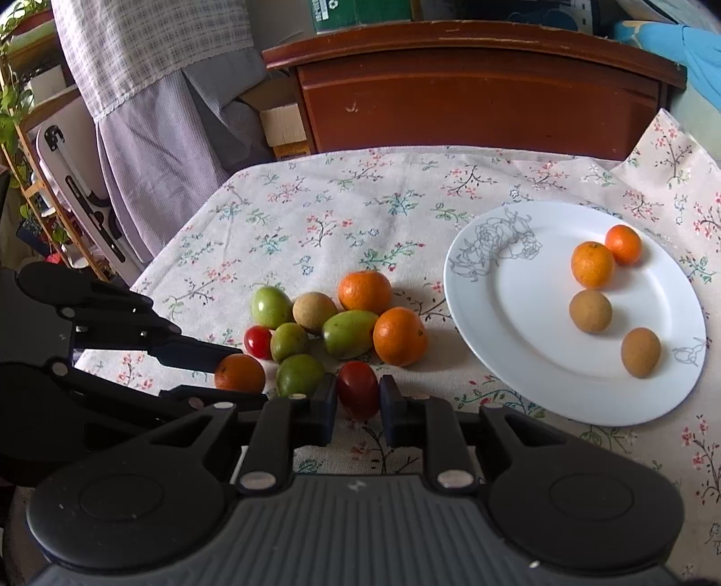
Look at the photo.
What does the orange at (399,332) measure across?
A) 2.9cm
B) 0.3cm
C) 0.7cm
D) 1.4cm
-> A
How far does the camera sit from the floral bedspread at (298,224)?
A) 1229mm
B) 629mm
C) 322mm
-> C
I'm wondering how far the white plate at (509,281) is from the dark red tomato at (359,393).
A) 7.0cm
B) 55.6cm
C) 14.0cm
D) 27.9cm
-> C
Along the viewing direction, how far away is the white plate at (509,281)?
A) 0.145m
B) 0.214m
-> B
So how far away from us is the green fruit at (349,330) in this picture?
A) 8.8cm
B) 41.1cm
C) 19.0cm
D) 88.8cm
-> C
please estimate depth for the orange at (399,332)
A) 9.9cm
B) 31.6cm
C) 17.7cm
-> C
